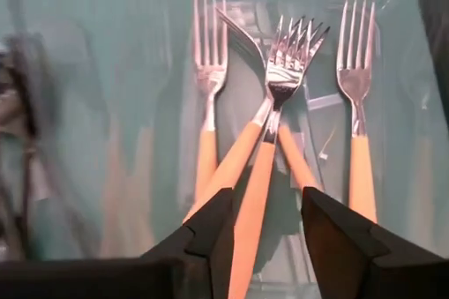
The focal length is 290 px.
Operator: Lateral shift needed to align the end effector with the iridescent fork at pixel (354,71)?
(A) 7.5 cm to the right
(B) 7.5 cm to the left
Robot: (A)
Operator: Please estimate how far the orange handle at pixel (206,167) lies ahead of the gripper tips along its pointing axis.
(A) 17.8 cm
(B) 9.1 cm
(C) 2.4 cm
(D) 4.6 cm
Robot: (B)
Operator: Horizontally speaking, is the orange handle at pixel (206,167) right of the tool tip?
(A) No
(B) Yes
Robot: (A)
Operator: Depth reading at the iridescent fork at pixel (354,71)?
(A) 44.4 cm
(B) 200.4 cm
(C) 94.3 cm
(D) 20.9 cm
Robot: (D)
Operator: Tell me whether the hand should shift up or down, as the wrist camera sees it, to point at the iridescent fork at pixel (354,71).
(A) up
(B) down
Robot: (A)
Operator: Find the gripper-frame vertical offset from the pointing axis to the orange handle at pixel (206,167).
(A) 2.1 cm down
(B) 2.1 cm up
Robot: (A)
